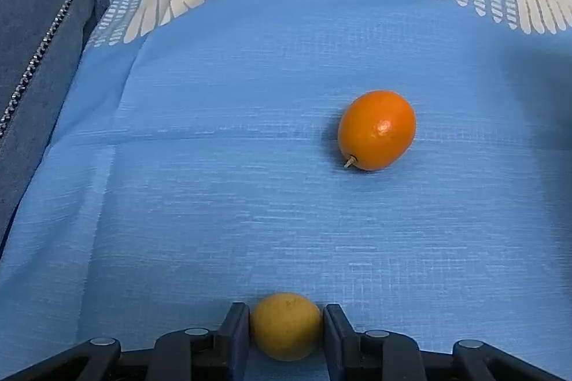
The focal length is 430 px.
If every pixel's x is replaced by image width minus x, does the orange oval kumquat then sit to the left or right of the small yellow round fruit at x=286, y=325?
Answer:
Left.
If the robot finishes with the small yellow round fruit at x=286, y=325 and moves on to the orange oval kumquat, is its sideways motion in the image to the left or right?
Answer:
Right.
